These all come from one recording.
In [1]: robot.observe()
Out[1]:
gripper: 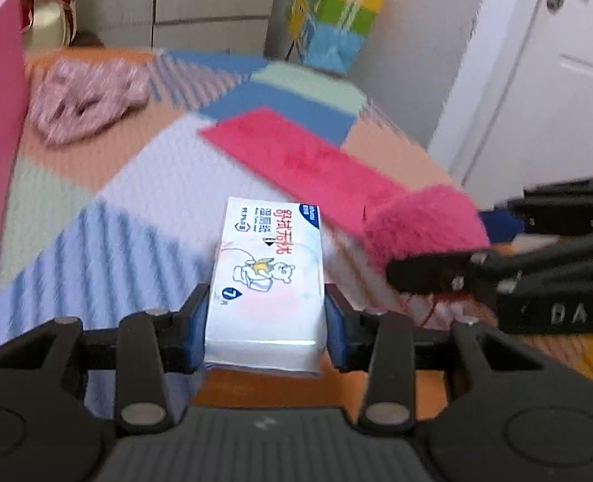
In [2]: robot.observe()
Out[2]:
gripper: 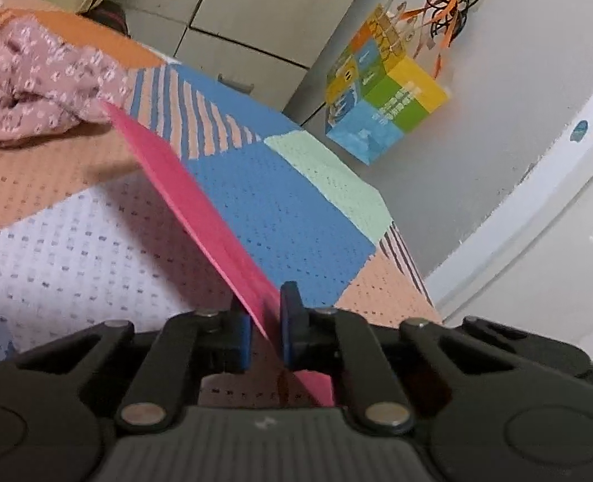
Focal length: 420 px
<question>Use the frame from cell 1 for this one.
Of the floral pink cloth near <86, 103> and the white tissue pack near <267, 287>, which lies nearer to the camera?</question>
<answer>white tissue pack</answer>
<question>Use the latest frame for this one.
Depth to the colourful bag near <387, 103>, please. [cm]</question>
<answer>64</answer>
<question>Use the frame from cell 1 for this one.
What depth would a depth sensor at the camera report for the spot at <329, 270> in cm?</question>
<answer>25</answer>
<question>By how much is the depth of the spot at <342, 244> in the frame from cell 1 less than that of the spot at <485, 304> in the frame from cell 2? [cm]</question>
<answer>49</answer>
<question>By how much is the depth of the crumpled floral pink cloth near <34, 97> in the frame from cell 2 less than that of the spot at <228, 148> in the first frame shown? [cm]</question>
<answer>13</answer>
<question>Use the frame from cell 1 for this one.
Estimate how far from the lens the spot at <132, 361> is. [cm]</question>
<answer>8</answer>
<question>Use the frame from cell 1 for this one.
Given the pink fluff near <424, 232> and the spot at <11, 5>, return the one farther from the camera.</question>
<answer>spot at <11, 5></answer>
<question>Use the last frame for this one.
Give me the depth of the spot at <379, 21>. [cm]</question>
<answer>70</answer>
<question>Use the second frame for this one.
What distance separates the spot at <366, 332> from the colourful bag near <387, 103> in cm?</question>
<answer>60</answer>
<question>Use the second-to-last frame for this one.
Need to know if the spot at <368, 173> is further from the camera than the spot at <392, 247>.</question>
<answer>yes</answer>
